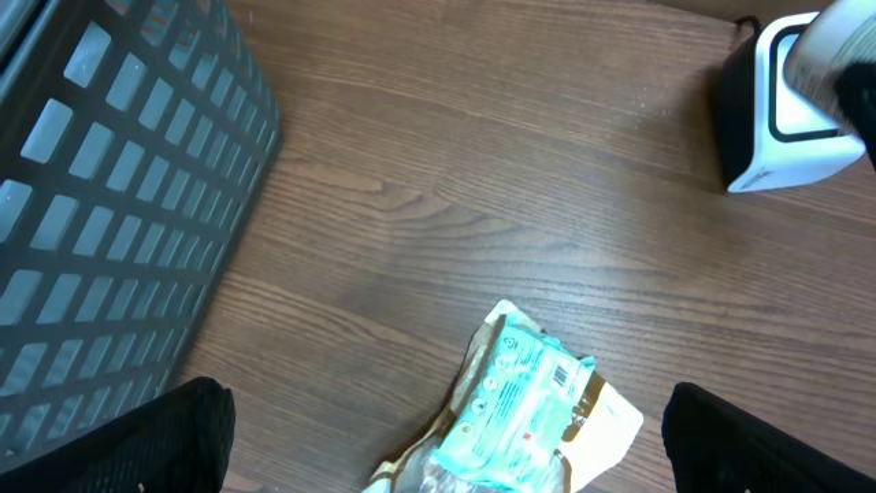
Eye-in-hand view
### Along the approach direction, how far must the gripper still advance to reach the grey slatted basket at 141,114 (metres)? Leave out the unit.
0.162

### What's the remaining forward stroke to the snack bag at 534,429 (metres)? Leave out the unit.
0.168

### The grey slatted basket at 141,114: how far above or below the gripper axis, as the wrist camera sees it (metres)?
up 0.034

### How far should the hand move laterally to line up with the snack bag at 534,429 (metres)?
right 0.071

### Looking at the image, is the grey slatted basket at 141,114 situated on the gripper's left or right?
left

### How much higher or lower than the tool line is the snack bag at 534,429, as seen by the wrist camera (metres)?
down 0.196

